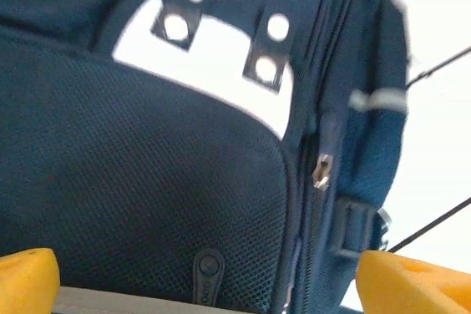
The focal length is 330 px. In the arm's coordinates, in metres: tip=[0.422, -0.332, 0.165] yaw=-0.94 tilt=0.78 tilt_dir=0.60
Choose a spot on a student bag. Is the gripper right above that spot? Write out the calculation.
Student bag: at (120, 194)
Where the gripper would land: (203, 263)
Error right in the picture ~ -0.034 m
Error up in the picture ~ 0.028 m
Picture right, in the arm's axes = (cos(yaw), sin(yaw)) = (cos(-0.94), sin(-0.94)) = (0.590, -0.808)
Picture up, in the arm's axes = (-sin(yaw), cos(yaw)) = (0.808, 0.590)
Move = error right * picture right + error up * picture up = -0.034 * (0.590, -0.808) + 0.028 * (0.808, 0.590) = (0.003, 0.044) m
New position = tip + move = (0.422, -0.332) + (0.003, 0.044) = (0.425, -0.288) m
Length of the move = sqrt(0.003**2 + 0.044**2) = 0.044 m
Lined up (within 0.02 m)? 0.044 >= 0.02, so no
